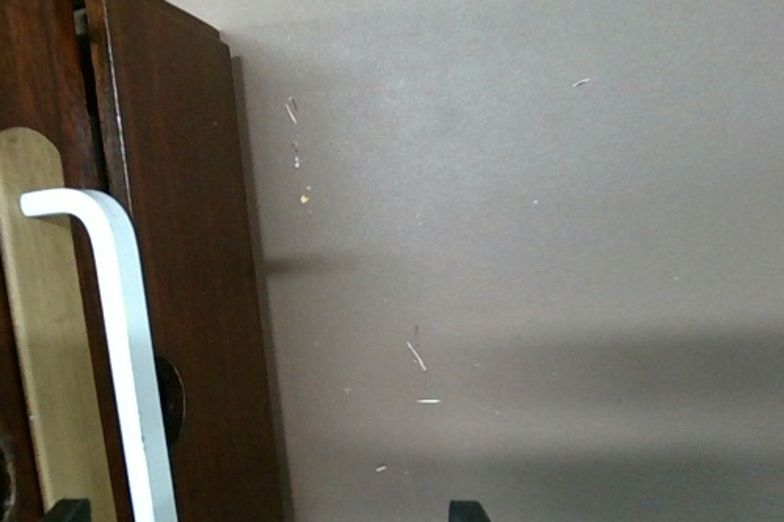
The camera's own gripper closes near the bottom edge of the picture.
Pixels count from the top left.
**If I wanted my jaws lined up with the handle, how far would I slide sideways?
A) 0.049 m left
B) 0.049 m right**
A

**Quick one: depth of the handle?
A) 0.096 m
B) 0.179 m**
B

